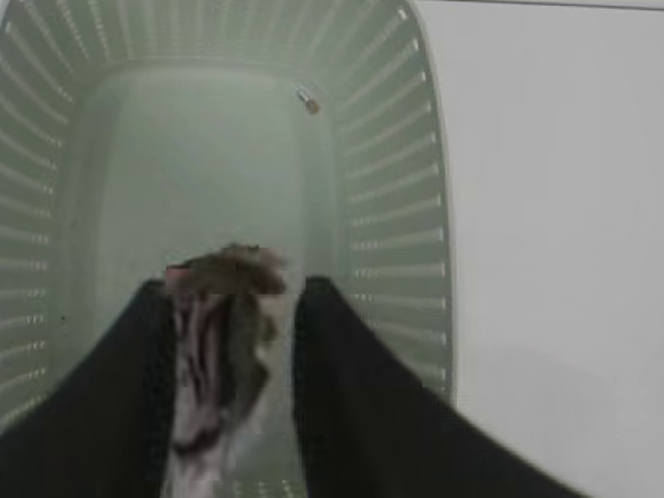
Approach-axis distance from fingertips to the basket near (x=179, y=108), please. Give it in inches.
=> about 8.2 in
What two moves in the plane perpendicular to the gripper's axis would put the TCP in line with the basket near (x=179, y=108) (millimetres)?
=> left by 20 mm and down by 46 mm
